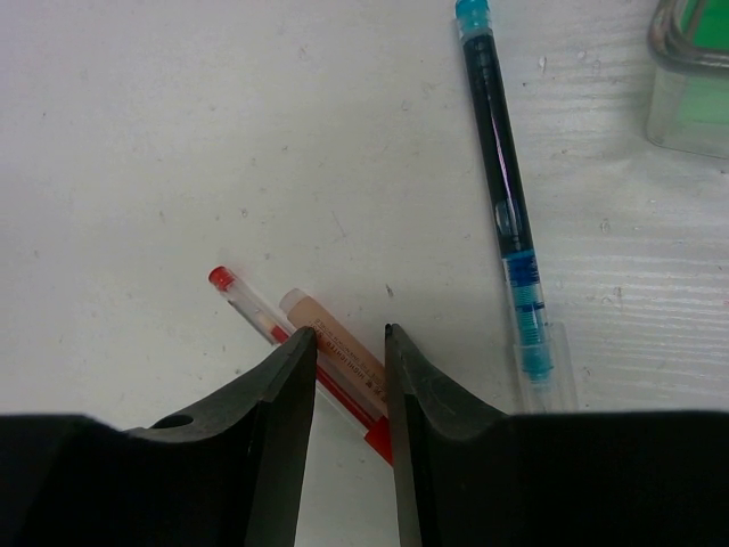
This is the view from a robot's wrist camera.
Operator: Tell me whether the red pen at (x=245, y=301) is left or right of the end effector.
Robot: Left.
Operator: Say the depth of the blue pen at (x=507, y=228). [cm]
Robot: 12.9 centimeters.
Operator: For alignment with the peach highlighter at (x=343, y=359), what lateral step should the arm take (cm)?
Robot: 0.3 centimeters to the left.
